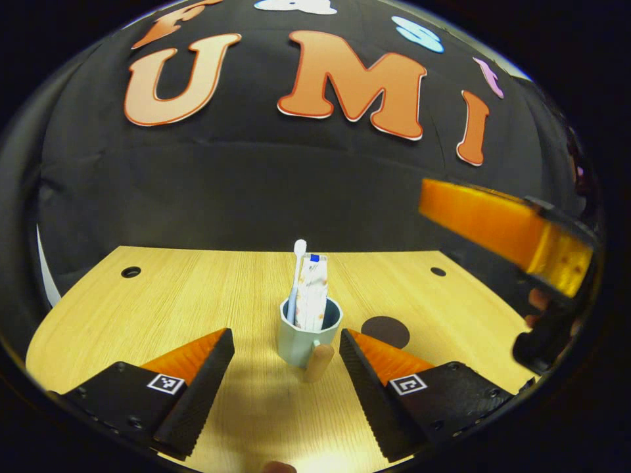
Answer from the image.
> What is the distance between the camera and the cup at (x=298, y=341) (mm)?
The cup at (x=298, y=341) sits about 226 mm away.
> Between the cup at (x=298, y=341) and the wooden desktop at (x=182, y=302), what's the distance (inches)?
Approximately 10.3 in.
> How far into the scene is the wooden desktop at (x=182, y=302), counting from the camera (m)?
Close to 0.332 m.
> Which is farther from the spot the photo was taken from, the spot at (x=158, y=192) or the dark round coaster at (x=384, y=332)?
Farther: the spot at (x=158, y=192)
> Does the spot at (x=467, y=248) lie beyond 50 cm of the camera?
Yes.
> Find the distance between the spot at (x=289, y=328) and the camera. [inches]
Roughly 8.9 in from the viewpoint.
